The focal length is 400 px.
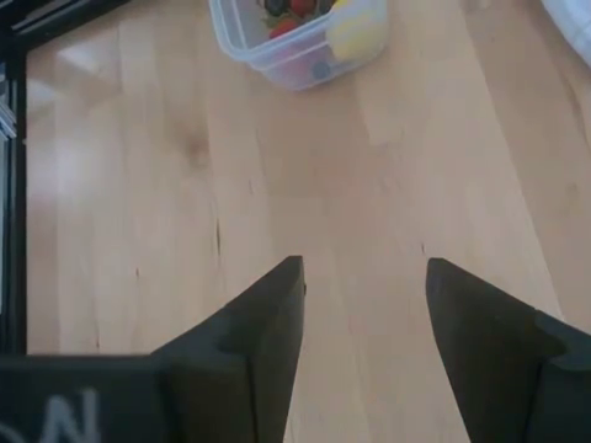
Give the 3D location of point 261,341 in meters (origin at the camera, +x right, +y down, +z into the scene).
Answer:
(-0.006, 0.021, 0.070)

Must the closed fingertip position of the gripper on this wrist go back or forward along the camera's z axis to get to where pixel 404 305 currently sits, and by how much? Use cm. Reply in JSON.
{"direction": "forward", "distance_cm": 16.9}

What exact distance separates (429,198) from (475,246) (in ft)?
0.154

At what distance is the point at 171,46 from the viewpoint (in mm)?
414

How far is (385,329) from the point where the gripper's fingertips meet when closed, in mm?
187

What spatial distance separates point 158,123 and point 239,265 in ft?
0.559

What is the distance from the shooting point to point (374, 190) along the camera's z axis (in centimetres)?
30.2

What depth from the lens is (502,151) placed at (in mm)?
269

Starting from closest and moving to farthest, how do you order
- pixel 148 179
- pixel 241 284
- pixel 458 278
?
pixel 458 278 → pixel 241 284 → pixel 148 179

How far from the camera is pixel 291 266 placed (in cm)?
10.3

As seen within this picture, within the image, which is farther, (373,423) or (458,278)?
(373,423)

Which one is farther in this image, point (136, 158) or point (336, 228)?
point (136, 158)

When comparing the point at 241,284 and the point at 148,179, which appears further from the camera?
the point at 148,179

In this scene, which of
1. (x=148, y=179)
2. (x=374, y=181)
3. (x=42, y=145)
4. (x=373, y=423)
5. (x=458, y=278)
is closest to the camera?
(x=458, y=278)

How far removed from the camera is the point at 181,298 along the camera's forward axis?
352 mm

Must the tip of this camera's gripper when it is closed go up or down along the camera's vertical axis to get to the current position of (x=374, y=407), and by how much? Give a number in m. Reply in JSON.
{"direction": "down", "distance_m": 0.111}

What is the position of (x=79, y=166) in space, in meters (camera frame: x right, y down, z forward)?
(-0.223, -0.057, 0.433)

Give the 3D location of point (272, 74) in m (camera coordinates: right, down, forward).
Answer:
(-0.016, -0.108, 0.297)

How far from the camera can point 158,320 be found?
0.357 metres

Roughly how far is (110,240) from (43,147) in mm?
156

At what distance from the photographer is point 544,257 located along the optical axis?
0.812ft

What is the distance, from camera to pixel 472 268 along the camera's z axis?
0.264 m

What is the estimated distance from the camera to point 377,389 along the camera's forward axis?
274 mm

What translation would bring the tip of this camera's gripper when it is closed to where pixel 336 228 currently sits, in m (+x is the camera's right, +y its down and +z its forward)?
(0.013, -0.013, 0.200)

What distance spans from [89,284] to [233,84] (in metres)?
0.234

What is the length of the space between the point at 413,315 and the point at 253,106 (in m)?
0.223

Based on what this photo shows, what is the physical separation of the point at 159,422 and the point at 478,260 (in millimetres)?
262
